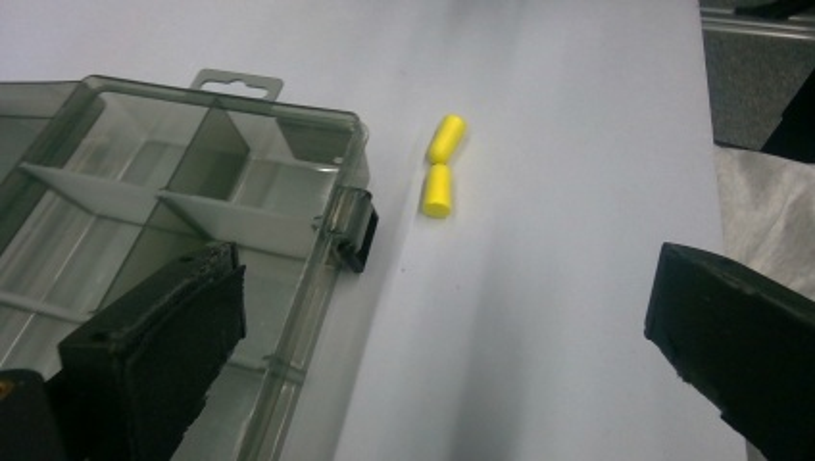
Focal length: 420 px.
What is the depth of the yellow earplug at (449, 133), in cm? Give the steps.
Real size ≈ 2.7 cm
Edges: (434, 164), (458, 116)
Size in pixels = √((458 - 434)² + (164 - 116)²) = 54 px
Distance = focal length · real size / size in pixels = 420 · 2.7 / 54 = 21.0 cm
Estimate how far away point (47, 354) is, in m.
0.17
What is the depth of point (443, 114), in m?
0.22
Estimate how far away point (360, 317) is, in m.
0.17
